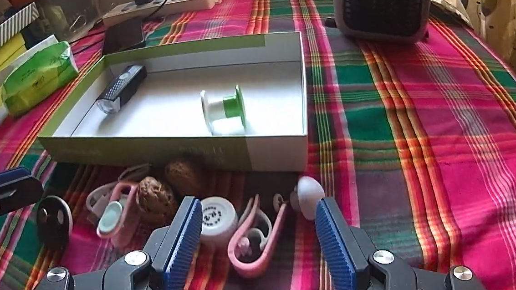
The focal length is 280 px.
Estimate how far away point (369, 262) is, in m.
0.073
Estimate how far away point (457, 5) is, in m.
0.339
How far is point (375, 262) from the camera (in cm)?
7.2
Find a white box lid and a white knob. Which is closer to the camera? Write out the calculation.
White box lid: at (167, 146), depth ≈ 18.5 cm
White knob: at (309, 190), depth ≈ 15.4 cm
Compare the depths: 15.4 < 18.5
Closer to the camera: white knob
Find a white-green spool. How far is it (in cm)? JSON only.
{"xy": [224, 112], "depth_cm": 22.7}
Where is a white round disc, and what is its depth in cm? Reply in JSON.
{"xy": [217, 219], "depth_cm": 15.3}
